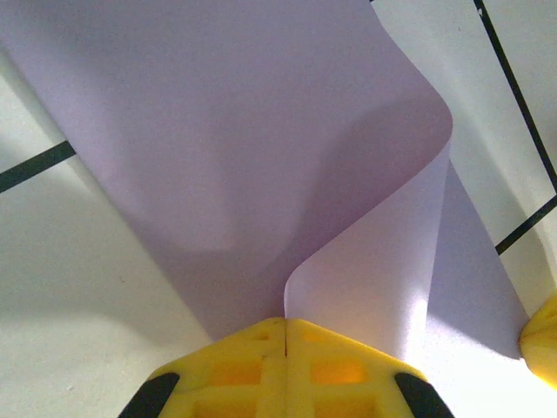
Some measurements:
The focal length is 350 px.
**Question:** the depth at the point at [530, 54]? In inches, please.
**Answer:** 5.1

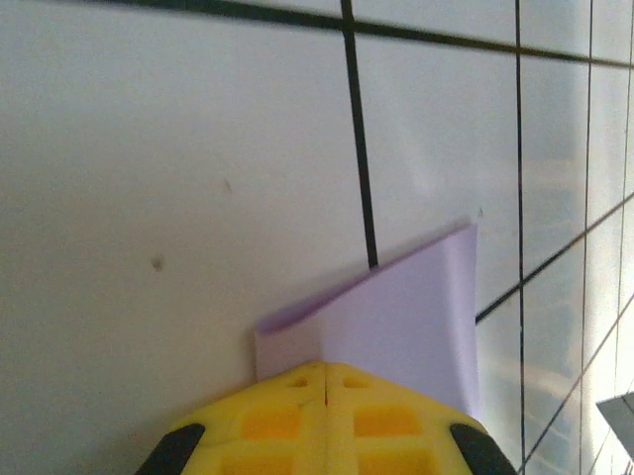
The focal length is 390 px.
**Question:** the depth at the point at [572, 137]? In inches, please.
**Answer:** 8.2

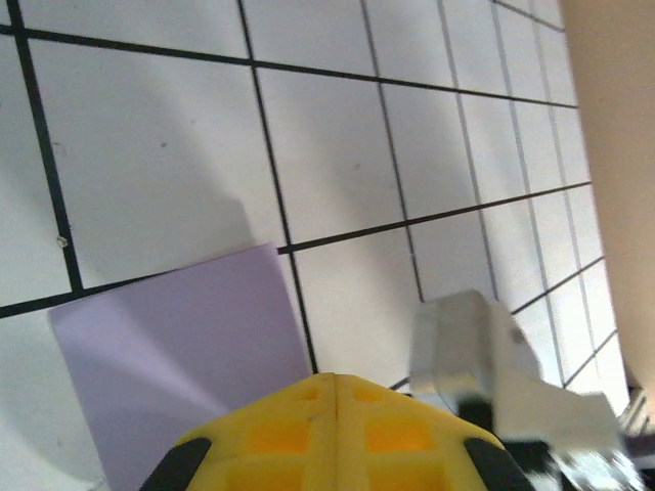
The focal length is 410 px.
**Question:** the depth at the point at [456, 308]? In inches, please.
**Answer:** 5.5

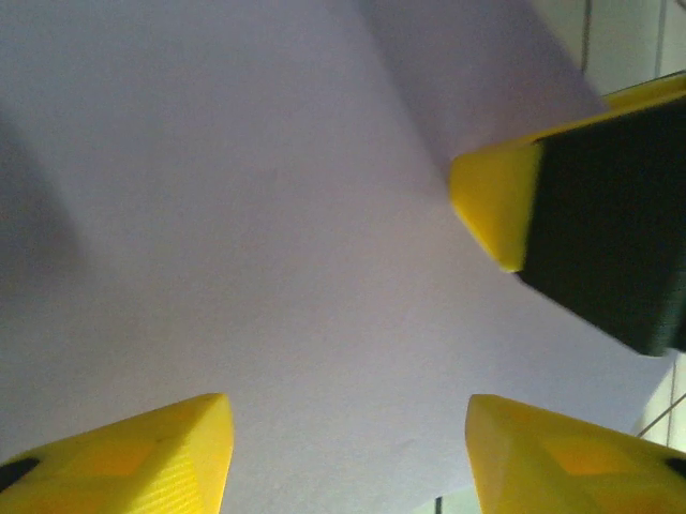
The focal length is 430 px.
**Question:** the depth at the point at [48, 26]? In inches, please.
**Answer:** 3.0

